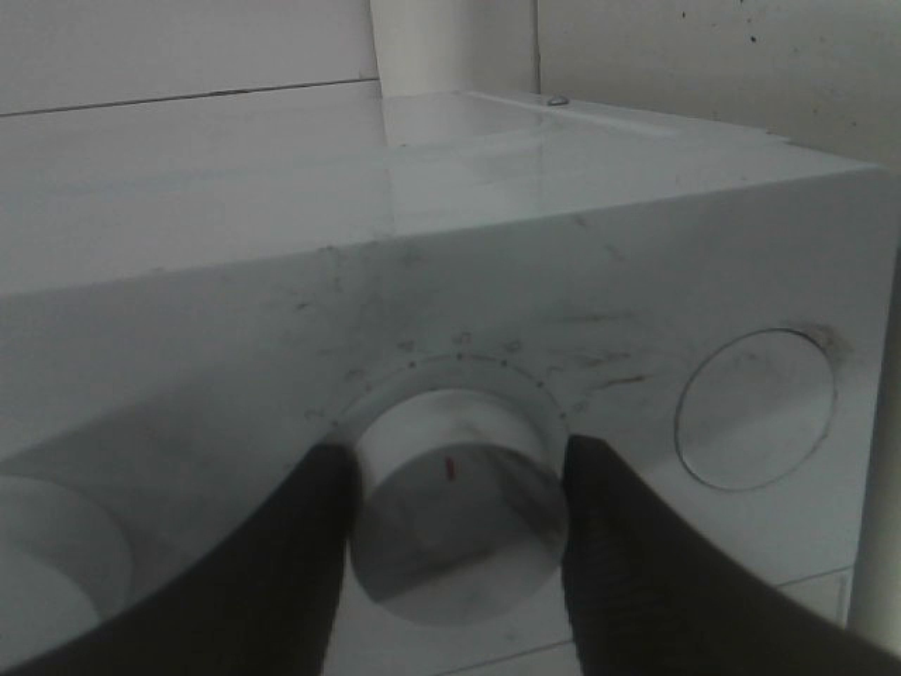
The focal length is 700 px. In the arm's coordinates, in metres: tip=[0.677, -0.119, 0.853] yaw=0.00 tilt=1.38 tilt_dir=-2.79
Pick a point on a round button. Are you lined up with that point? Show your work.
Round button: pixel (753, 409)
Going straight down, the gripper lands at: (451, 492)
Gap right in the image ≈ -0.008 m (measured in the arm's xy plane; from this camera angle, the point appears right of the landing spot)
Gap up in the image ≈ -0.001 m
Image right, in the arm's axes = (cos(yaw), sin(yaw)) = (cos(0.00), sin(0.00)) = (1.000, 0.000)
Image up, in the arm's axes = (-sin(yaw), cos(yaw)) = (0.000, 1.000)
Move = gap right × image right + gap up × image up = -0.008 × (1.000, 0.000) + (-0.001) × (0.000, 1.000) = (-0.008, -0.001) m
New position = tip + move = (0.677, -0.119) + (-0.008, -0.001) = (0.669, -0.120) m
Length of the move = √((-0.008)² + (-0.001)²) = 0.008 m
Lined up (within 0.02 m)? 0.008 < 0.02, so yes
